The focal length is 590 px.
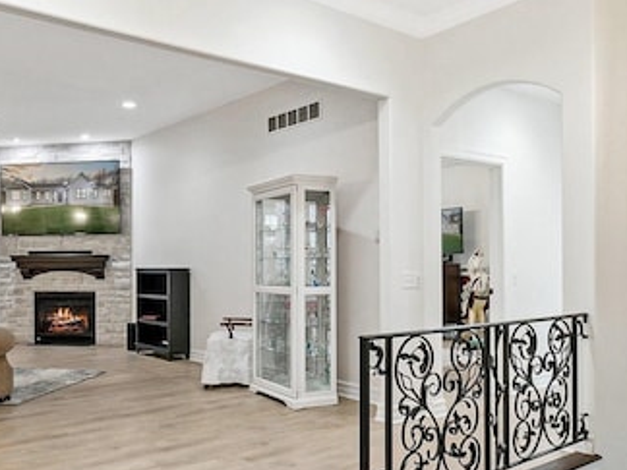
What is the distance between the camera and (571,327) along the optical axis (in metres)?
3.96

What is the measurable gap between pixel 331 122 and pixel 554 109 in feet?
8.62

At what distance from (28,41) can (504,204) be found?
467 centimetres

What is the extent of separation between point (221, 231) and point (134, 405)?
9.07 ft

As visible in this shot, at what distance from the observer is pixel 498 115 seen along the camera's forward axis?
617 cm

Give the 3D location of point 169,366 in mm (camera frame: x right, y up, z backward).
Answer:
(-1718, -1564, -6682)

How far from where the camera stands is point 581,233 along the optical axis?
13.4 feet

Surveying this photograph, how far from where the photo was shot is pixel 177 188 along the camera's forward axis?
25.4ft

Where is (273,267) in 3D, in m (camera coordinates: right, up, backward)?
(-0.39, -0.31, -5.39)

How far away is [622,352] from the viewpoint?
4279 millimetres

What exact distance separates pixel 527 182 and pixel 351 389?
2.88 meters

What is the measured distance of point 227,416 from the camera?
14.6ft

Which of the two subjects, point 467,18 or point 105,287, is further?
point 105,287

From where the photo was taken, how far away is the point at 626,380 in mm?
4312

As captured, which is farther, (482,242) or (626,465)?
(482,242)

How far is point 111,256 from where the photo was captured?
334 inches

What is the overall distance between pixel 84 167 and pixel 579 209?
22.2 feet

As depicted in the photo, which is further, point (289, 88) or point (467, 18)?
point (289, 88)

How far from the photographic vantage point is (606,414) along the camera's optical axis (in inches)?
162

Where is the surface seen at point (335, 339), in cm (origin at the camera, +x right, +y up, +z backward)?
(17, -94, -529)

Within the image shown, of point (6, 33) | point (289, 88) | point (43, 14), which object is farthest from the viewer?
point (289, 88)

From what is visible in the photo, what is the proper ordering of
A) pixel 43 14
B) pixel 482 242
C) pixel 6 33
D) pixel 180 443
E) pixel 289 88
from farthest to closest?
pixel 482 242, pixel 289 88, pixel 6 33, pixel 180 443, pixel 43 14

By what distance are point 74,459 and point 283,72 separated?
2792 millimetres
